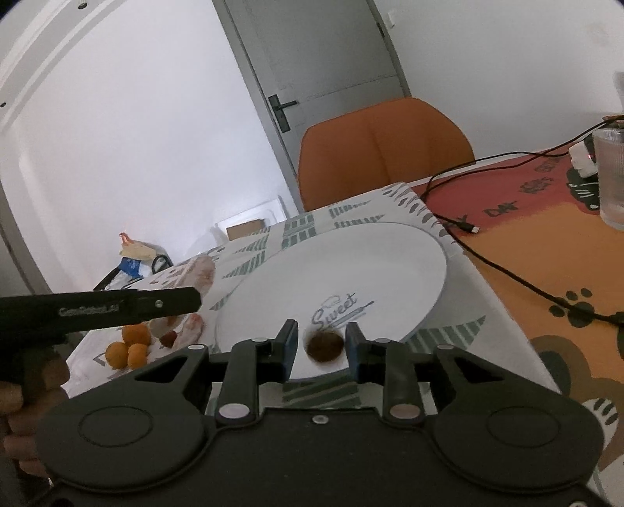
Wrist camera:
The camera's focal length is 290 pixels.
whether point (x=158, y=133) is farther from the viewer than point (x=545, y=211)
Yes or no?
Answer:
yes
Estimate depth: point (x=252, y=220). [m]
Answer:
It's about 1.76 m away.
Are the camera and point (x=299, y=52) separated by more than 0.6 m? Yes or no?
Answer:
yes
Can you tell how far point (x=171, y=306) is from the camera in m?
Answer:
0.15 m or so.
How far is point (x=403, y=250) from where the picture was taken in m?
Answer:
Depth: 0.26 m.
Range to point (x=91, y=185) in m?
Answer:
The camera is 1.62 m from point (x=91, y=185).
